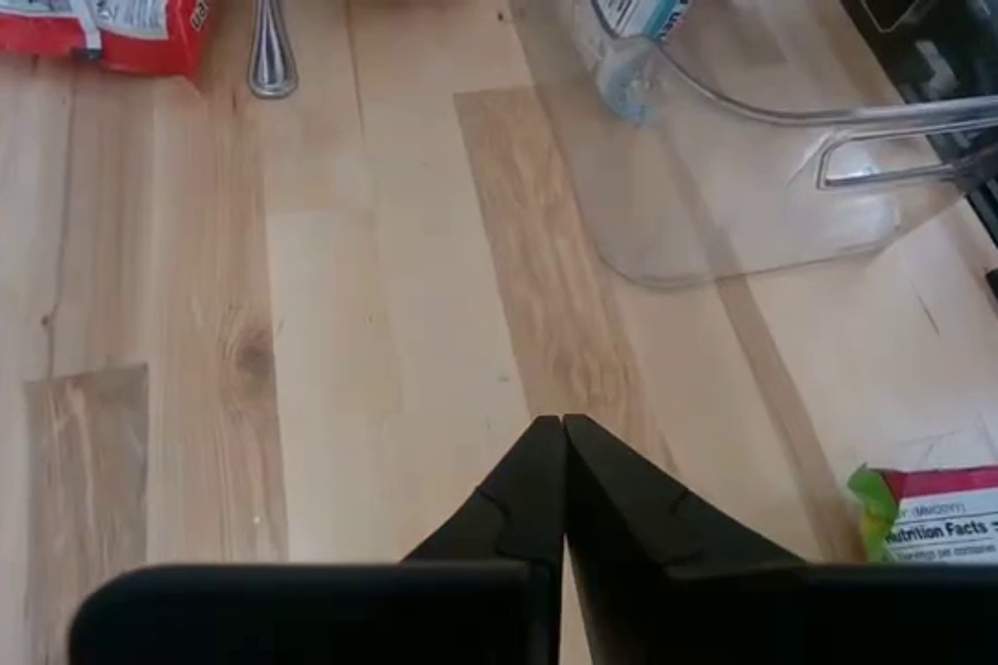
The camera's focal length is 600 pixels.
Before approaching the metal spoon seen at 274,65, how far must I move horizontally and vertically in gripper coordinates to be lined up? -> 12.1 cm to the left, 8.0 cm up.
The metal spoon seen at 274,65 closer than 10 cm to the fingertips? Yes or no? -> No.
